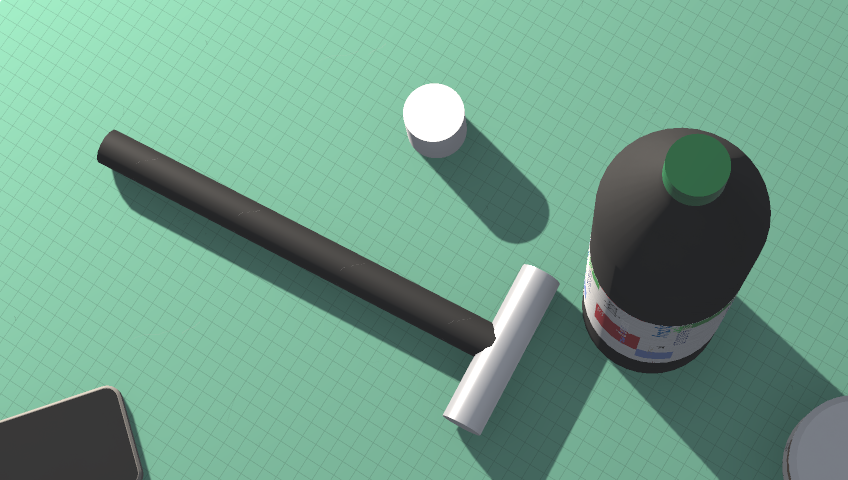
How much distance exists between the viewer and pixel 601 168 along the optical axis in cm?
104.6

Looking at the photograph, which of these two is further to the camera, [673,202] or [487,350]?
[487,350]

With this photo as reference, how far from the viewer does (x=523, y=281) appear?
100.6cm

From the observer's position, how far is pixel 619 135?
105.1cm

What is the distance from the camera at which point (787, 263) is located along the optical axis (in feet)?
3.35

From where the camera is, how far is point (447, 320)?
1002mm

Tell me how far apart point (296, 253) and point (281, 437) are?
0.390 ft

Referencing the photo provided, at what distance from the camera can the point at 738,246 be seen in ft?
2.53

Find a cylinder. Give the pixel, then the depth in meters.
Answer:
(435, 120), 1.025 meters

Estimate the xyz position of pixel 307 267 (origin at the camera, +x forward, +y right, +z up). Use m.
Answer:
(1.024, -0.075, -0.018)

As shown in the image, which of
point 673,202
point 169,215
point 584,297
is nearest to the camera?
point 673,202

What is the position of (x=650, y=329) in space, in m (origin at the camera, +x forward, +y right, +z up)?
(0.876, 0.126, -0.050)

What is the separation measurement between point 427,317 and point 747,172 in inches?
11.31

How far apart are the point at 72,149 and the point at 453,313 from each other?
28.9 centimetres

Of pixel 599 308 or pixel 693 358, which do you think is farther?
pixel 693 358

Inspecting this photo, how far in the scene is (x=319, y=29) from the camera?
3.558 ft

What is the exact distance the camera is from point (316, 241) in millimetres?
1022

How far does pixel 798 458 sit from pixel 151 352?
0.42m
